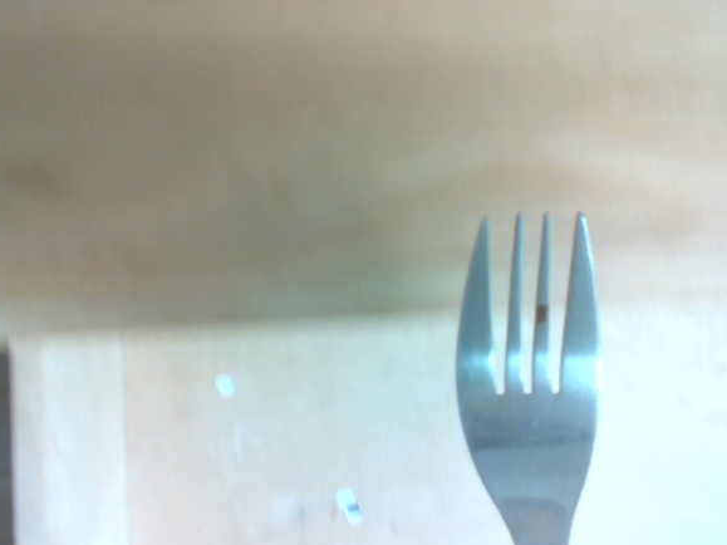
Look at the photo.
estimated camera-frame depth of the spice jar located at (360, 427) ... No spice jar in this image.
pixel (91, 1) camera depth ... 19.7 centimeters.
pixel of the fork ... (527, 435)
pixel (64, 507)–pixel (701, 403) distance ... 29.7 centimeters.
